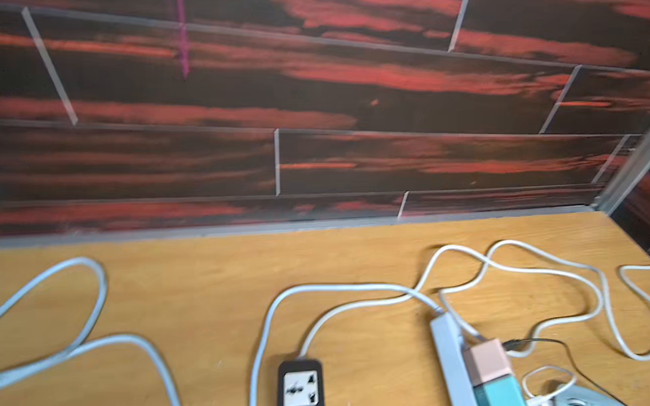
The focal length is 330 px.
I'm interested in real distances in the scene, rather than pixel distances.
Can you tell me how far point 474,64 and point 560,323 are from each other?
1.231 feet

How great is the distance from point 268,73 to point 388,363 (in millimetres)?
358

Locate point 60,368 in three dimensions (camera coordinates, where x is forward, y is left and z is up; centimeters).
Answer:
(37.4, 27.5, -16.6)

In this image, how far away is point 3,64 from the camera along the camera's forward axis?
1.266 feet

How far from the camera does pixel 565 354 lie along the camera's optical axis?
0.412 m

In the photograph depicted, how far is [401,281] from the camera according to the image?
487mm

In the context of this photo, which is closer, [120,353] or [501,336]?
[120,353]

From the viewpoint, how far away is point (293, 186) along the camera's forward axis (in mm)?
533

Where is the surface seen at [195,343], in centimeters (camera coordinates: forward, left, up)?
(40.0, 15.0, -15.7)

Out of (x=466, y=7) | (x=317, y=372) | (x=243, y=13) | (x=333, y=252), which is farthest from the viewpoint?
(x=333, y=252)

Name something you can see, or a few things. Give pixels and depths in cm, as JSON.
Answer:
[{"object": "teal charger", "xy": [501, 401], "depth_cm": 29.8}]

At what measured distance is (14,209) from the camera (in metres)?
0.493

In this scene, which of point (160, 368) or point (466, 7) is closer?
point (160, 368)

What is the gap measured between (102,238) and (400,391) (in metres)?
0.449

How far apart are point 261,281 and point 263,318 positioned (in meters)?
0.056

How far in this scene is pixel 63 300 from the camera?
0.432 meters

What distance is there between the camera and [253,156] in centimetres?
49.1

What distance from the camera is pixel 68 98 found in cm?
41.1
